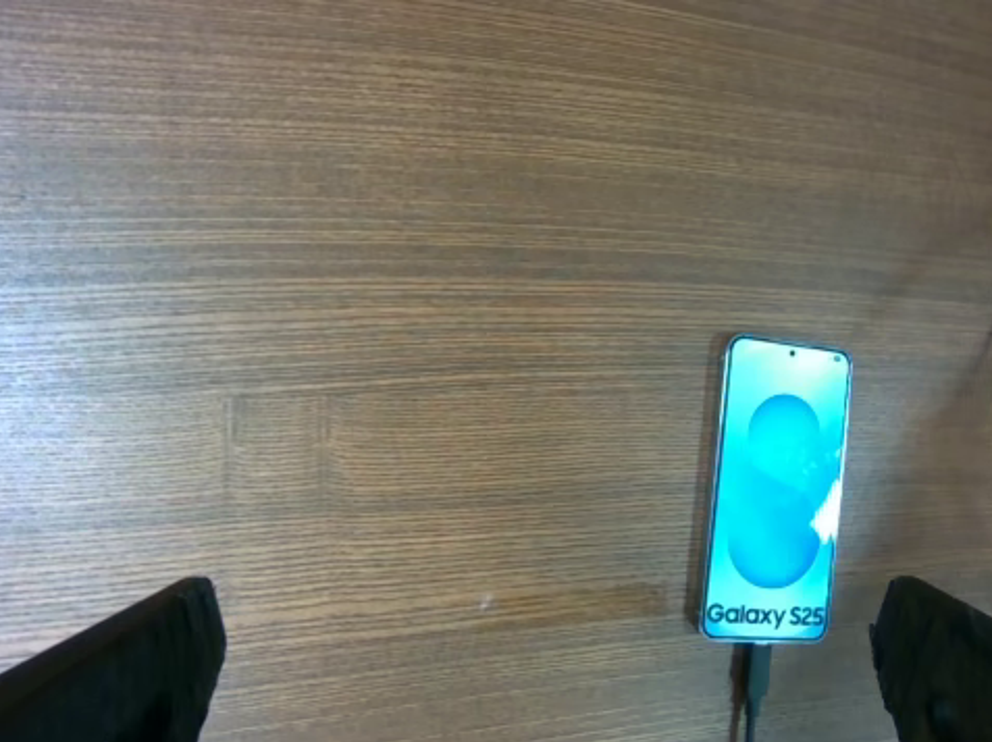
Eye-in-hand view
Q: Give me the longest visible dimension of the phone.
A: 14.5 centimeters.
